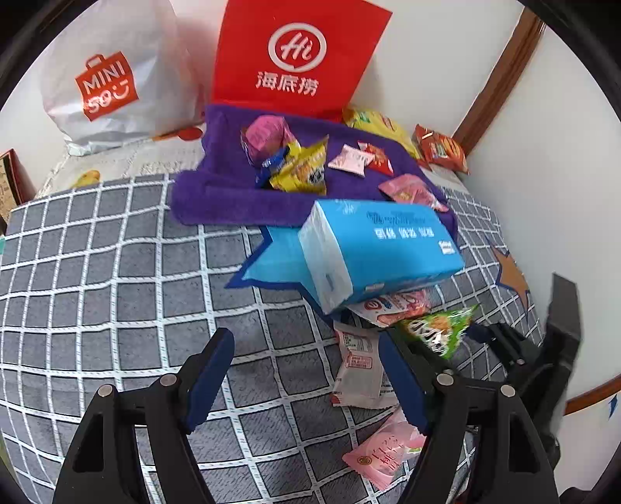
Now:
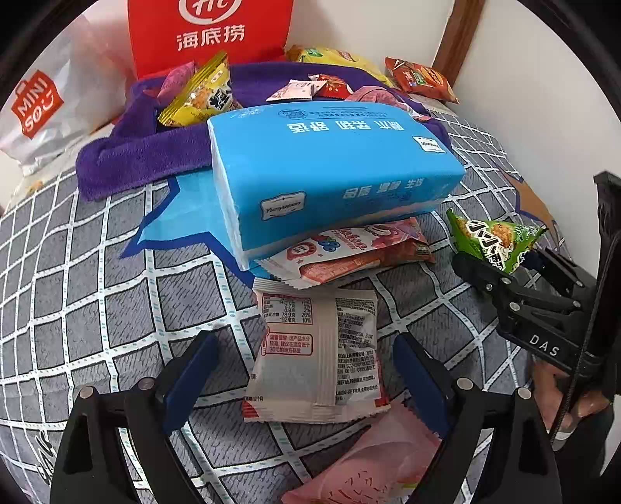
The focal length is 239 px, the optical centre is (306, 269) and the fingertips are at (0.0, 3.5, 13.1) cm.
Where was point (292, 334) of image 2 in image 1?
[362, 357]
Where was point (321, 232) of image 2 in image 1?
[380, 295]
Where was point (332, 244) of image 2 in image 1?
[388, 304]
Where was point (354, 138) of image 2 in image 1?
[408, 245]
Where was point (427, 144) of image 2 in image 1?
[445, 248]
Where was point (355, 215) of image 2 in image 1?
[399, 289]
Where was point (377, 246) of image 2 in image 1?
[409, 308]
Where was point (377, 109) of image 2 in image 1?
[420, 214]
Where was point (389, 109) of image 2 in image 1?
[426, 213]
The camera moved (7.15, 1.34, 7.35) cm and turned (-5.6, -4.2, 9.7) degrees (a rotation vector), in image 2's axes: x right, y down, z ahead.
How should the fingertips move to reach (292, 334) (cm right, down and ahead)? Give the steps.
In image 1: (362, 357)
Lens distortion: too large to triangulate
Estimated depth ≈ 10.0 cm
Right of the camera = (x - centre x) × depth / focal length = (292 - 306) × 10.0 / 239 = -0.6 cm
Down from the camera = (y - centre y) × depth / focal length = (334 - 269) × 10.0 / 239 = 2.7 cm
From the fingertips = (right, down, depth) - fingertips = (-0.6, 2.7, 10.0) - (0.0, 3.5, 13.1) = (-0.6, -0.8, -3.1) cm
Between the fingers? maybe
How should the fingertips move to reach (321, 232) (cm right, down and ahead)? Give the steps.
In image 1: (380, 295)
Lens distortion: small
With the camera's turn undone = (380, 295) rotated by (5.6, 4.2, -9.7) degrees = (401, 257)
Shift in x = 401 - 321 = 80 px
Pixels from centre = 401 - 306 = 95 px
Depth = (focal length × move right - pixels from centre × move ahead) / shift = (239 × 7.15 - 95 × 7.35) / 80 = (1708.85 - 698.25) / 80 = 1010.6 / 80 = 12.6 cm
Right of the camera = (x - centre x) × depth / focal length = (321 - 306) × 12.6 / 239 = 0.8 cm
Down from the camera = (y - centre y) × depth / focal length = (232 - 269) × 12.6 / 239 = -2.0 cm
From the fingertips = (right, down, depth) - fingertips = (0.8, -2.0, 12.6) - (0.0, 3.5, 13.1) = (0.8, -5.5, -0.5) cm
Between the fingers? no
